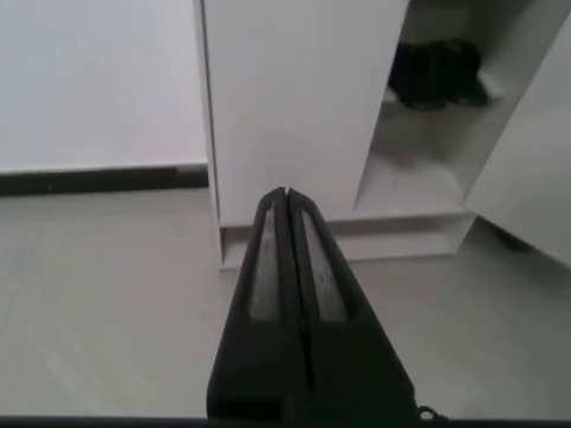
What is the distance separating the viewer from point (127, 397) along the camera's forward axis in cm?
54.8

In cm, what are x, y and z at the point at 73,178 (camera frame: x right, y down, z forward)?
(-44.2, -7.3, 77.6)

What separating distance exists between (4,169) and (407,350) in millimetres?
831

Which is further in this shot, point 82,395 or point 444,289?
point 444,289

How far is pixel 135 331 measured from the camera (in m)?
0.612

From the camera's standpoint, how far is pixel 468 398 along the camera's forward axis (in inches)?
23.34

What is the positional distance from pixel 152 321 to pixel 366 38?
519mm

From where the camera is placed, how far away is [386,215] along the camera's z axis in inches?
26.30

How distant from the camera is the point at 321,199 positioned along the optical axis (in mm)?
603

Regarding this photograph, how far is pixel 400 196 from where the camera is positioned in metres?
0.703

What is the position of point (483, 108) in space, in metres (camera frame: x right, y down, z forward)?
(0.313, -0.167, 0.646)

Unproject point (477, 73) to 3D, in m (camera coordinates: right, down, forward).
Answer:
(0.284, -0.209, 0.602)

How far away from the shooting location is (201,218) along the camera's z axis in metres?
0.786

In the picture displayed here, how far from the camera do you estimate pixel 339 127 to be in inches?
20.52

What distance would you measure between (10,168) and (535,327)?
1024 mm

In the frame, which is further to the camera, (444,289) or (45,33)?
(444,289)

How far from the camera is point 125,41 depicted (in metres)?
0.623

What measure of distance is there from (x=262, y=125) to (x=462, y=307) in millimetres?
483

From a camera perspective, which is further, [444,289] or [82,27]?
[444,289]

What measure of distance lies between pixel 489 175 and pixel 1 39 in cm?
80.1

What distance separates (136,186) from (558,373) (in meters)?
0.827
